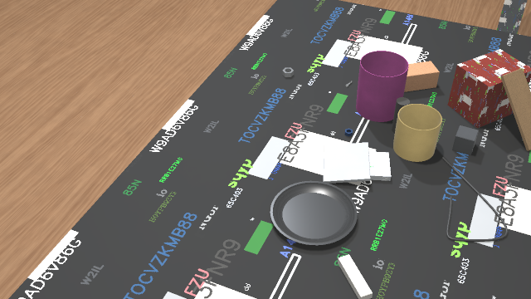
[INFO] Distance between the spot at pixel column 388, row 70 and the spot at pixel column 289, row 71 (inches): 8.0 in
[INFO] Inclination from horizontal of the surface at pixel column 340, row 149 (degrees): 9 deg
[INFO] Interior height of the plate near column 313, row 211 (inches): 0.3 in
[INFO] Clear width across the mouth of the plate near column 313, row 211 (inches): 4.8 in
